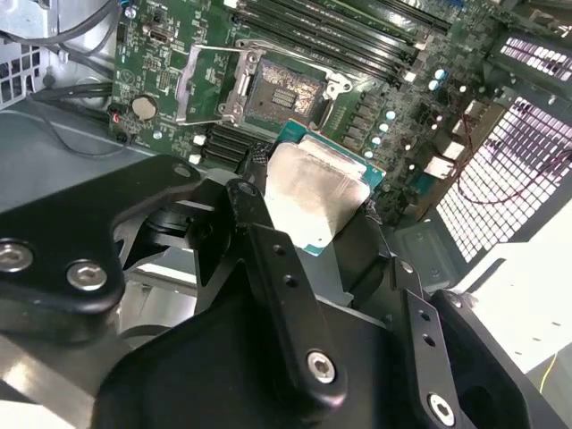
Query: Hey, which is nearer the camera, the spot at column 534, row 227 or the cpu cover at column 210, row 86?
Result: The spot at column 534, row 227 is closer.
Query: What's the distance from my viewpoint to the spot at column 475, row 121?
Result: Its depth is about 30.0 cm.
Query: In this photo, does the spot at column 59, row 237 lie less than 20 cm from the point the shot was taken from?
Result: yes
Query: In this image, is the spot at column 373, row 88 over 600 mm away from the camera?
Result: no
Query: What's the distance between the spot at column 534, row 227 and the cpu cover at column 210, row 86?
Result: I get 26.2 cm.
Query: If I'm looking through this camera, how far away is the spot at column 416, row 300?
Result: About 9.8 cm from the camera.
